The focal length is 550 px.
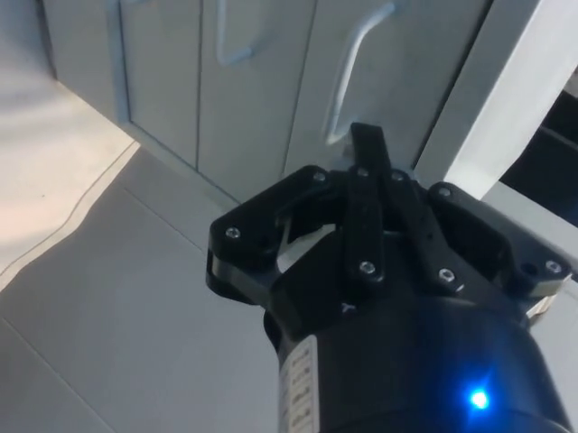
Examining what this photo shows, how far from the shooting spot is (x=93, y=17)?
381 millimetres

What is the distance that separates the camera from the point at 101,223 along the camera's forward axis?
1.281 meters

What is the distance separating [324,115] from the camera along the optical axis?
11.41 inches

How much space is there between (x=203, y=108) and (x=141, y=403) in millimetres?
914

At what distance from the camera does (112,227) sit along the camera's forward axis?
127.2cm

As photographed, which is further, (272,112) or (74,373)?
(74,373)

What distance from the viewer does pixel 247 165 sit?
1.216 feet

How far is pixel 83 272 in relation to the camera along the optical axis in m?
1.246

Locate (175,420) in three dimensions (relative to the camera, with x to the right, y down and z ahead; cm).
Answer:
(-23.2, 39.3, 111.5)

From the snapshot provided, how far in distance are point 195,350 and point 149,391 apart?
0.398ft

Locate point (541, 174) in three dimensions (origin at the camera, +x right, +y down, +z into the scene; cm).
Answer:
(97.9, -20.2, 216.3)

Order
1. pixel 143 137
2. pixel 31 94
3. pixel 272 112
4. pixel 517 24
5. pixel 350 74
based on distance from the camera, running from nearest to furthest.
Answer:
1. pixel 517 24
2. pixel 350 74
3. pixel 272 112
4. pixel 143 137
5. pixel 31 94

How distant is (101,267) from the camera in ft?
4.081

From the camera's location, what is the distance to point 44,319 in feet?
4.005

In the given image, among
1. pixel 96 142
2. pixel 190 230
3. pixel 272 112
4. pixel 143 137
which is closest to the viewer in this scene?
pixel 272 112

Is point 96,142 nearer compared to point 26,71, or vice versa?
point 26,71

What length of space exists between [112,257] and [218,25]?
1022 millimetres

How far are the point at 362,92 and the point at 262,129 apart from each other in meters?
0.087

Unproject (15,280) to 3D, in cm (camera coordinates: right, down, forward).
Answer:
(-62.7, 12.5, 126.4)

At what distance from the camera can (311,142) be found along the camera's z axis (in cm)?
31.4

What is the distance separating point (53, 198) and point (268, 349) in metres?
0.671

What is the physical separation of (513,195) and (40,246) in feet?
4.064

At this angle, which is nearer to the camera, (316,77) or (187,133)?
(316,77)
